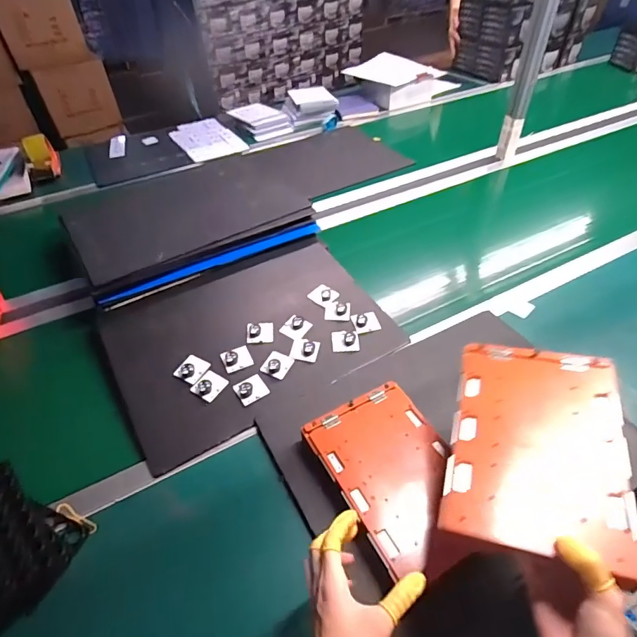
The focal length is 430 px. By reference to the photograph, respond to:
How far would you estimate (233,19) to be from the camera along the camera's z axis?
199.0cm

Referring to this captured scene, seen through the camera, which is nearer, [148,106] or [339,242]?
[339,242]

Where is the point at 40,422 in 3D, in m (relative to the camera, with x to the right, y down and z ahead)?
(-0.553, 0.208, 0.851)

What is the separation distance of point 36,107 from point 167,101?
697 millimetres

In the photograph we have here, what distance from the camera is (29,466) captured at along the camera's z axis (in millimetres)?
840

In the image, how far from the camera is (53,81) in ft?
6.549

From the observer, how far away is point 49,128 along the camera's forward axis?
2.103 m

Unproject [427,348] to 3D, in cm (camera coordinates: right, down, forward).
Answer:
(19.8, 5.4, 77.3)

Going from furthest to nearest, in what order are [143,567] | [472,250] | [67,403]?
[472,250]
[67,403]
[143,567]

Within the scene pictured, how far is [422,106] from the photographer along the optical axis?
1562 mm

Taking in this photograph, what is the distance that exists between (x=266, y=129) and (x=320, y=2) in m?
1.187

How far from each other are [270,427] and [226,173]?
0.721 metres

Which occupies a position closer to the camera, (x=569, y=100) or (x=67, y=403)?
(x=67, y=403)

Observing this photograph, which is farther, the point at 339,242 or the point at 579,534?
the point at 339,242

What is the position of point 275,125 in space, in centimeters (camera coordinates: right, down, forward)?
(-14.4, -65.3, 144.9)

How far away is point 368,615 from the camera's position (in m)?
0.373

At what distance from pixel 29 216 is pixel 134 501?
1.009 metres

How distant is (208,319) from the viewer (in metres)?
0.843

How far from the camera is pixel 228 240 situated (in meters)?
0.908

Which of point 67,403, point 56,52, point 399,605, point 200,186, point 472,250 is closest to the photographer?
point 399,605

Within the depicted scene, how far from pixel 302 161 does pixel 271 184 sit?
132 mm

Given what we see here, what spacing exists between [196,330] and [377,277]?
2.377 ft

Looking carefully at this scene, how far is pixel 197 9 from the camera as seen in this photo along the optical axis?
1.910 metres
